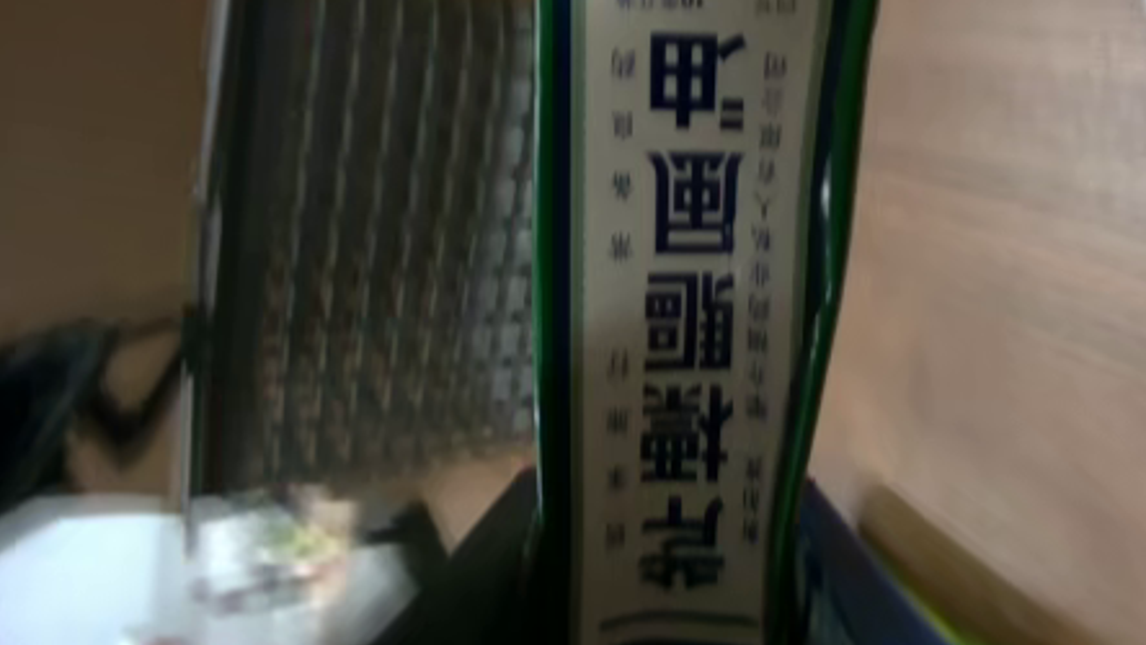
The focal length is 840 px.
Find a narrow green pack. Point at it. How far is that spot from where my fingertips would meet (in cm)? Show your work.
Where the fingertips would meet: pixel (666, 508), depth ≈ 9.5 cm
Narrow green pack: pixel (708, 6), depth ≈ 6.8 cm
Forward = object depth - fingertip depth = 6.8 - 9.5 = -2.7 cm
Right of the fingertips ≈ 0.3 cm
Down from the fingertips ≈ -5.1 cm
Distance = sqrt(forward^2 + right^2 + down^2) = sqrt((-2.7)^2 + 0.3^2 + (-5.1)^2) = 5.8 cm
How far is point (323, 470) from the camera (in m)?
0.558
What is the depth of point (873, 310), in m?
0.395
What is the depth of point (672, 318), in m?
0.073
